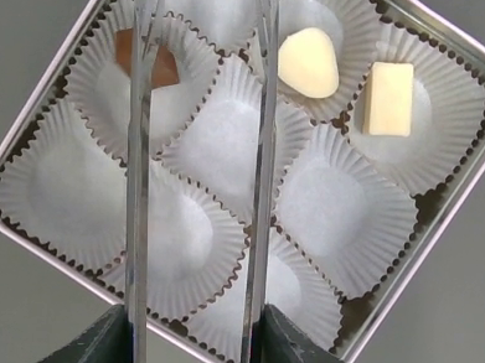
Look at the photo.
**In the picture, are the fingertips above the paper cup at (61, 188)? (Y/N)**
N.

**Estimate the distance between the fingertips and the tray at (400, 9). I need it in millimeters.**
That's about 178 mm.

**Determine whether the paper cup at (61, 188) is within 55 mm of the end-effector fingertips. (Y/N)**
N.

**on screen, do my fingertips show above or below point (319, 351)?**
The fingertips appear above point (319, 351) in the photo.

